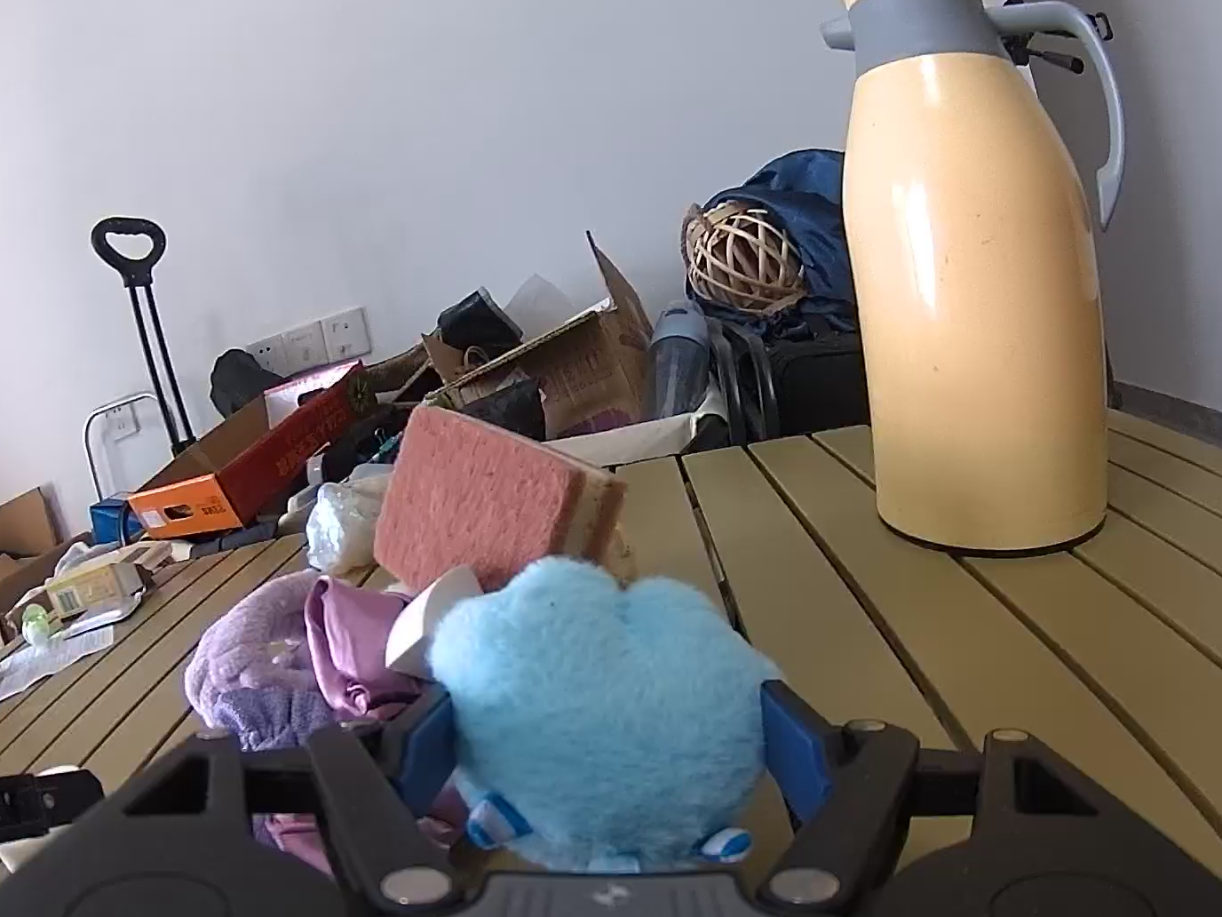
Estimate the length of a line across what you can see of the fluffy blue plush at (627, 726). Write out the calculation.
Actual span ≈ 6.4 cm
Edges: (446, 690), (763, 754)
Apparent span = sqrt((763 - 446)^2 + (754 - 690)^2) = 323 px
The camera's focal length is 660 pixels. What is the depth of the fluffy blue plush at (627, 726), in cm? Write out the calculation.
Depth = focal length * actual span / apparent span = 660 * 6.4 / 323 = 13.1 cm
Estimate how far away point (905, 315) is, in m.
0.286
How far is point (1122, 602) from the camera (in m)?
0.225
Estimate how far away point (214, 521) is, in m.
0.685
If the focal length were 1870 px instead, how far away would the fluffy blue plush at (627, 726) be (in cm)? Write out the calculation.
Depth = focal length * actual span / apparent span = 1870 * 6.4 / 323 = 37.1 cm
